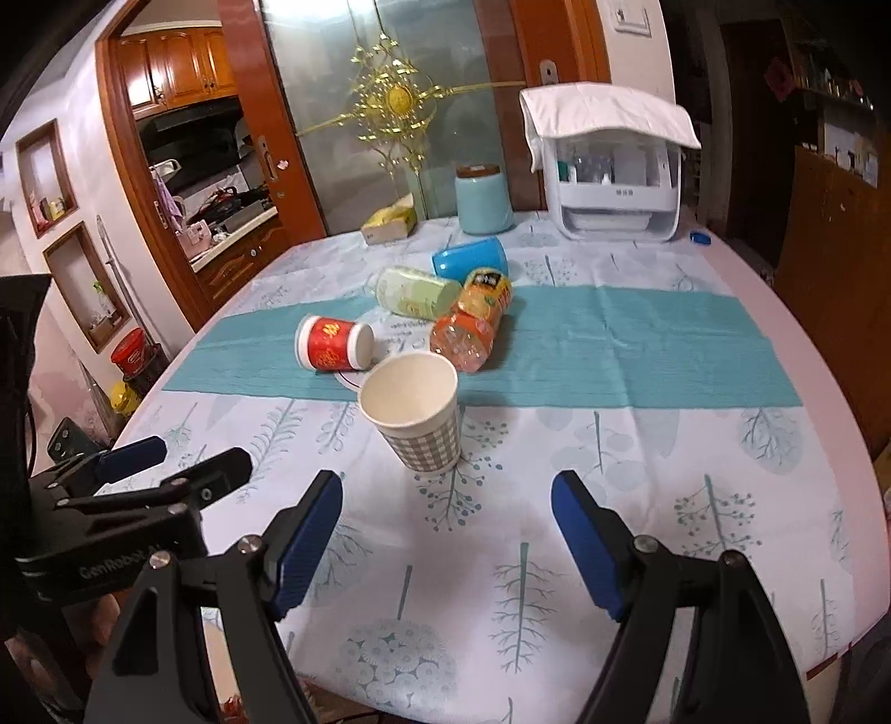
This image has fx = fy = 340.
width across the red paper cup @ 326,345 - 6.0 cm
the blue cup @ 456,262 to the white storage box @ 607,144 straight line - 36.1 cm
